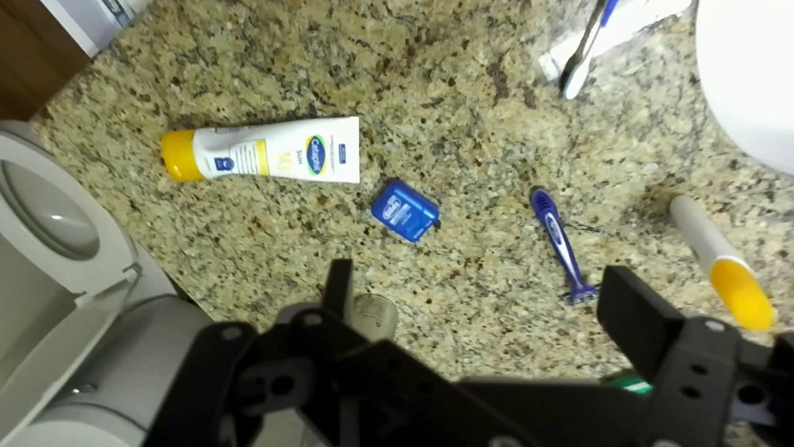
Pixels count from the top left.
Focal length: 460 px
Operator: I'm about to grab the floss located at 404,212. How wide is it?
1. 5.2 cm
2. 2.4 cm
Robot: 1. 5.2 cm
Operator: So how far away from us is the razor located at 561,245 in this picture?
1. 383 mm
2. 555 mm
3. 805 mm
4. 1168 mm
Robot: 1. 383 mm
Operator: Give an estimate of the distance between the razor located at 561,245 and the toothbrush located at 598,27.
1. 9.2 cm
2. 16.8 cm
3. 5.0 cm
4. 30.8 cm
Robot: 2. 16.8 cm
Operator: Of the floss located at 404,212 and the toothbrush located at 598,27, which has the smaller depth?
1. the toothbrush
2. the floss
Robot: 1. the toothbrush
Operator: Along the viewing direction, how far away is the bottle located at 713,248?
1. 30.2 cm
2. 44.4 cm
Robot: 1. 30.2 cm
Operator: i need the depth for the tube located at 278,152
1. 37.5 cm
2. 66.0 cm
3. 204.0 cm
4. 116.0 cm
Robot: 1. 37.5 cm
